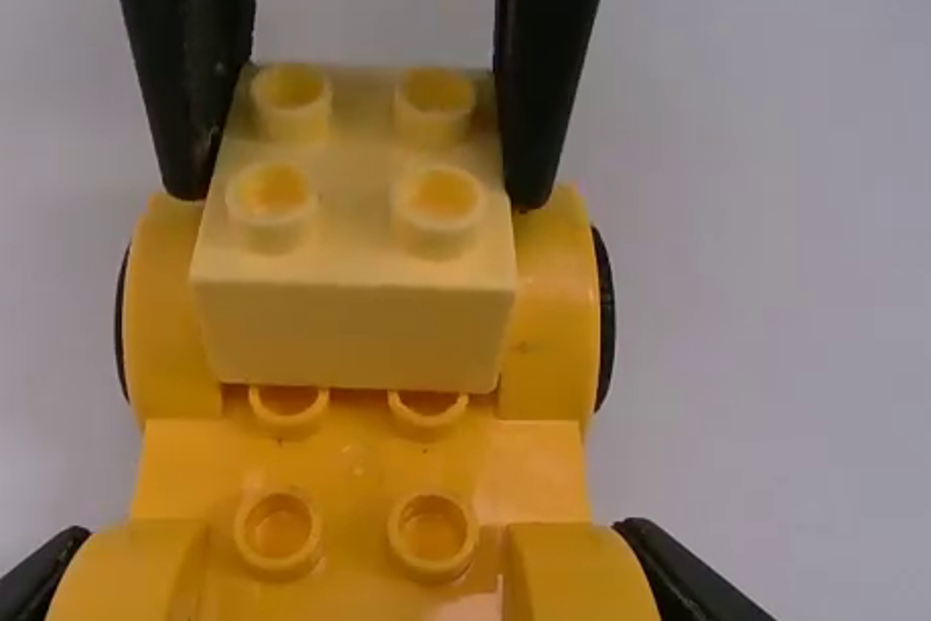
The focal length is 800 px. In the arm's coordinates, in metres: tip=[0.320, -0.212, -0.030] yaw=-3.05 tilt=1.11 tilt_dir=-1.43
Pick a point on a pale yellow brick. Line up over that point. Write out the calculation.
Pale yellow brick: at (353, 297)
Going straight down, the gripper lands at: (362, 569)
Gap right in the picture ≈ 0.002 m
Gap up in the picture ≈ 0.016 m
Picture right, in the arm's axes = (cos(yaw), sin(yaw)) = (cos(-3.05), sin(-3.05)) = (-0.996, -0.091)
Picture up, in the arm's axes = (-sin(yaw), cos(yaw)) = (0.091, -0.996)
Move = gap right * picture right + gap up * picture up = 0.002 * (-0.996, -0.091) + 0.016 * (0.091, -0.996) = (-0.001, -0.016) m
Goal = tip + move = (0.320, -0.212) + (-0.001, -0.016) = (0.319, -0.228) m
Length of the move = sqrt((-0.001)^2 + (-0.016)^2) = 0.016 m
Already lined up (within 0.02 m)? 0.016 < 0.02, so yes
